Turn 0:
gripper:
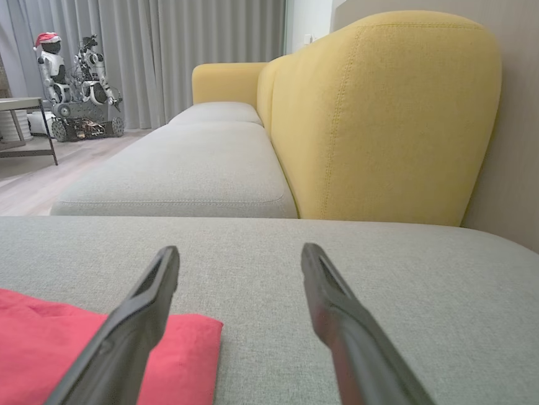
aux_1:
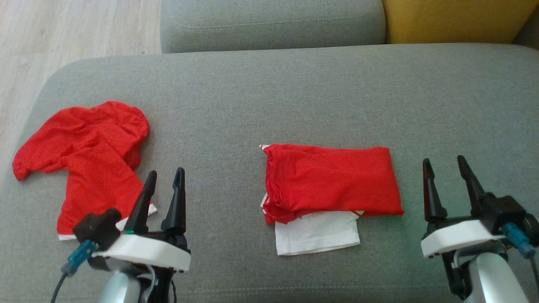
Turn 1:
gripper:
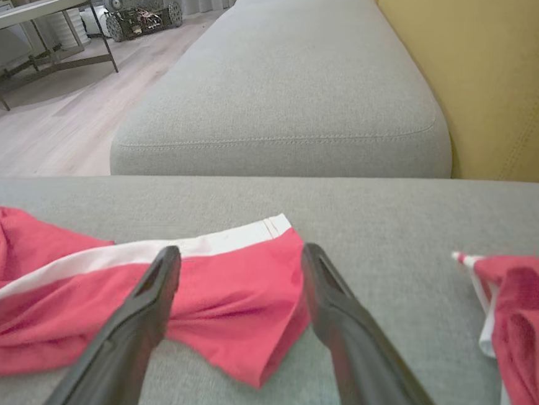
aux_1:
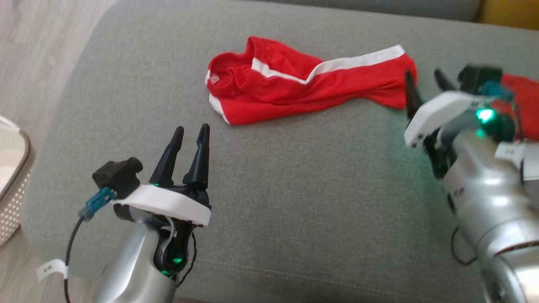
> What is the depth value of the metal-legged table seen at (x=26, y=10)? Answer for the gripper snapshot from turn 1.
154.9 cm
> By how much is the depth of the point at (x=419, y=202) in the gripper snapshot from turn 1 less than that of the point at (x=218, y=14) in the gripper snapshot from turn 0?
308.6 cm
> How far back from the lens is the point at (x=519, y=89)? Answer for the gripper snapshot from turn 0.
55.4 cm
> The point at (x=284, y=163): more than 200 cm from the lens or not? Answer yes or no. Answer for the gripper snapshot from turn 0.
No
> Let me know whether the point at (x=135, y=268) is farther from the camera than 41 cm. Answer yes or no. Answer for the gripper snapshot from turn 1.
No
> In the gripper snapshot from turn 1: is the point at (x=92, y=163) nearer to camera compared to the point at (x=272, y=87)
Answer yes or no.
No
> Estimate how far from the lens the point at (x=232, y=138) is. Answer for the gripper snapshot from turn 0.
111.5 cm
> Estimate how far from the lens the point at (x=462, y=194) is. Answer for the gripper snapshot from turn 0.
61.4 cm
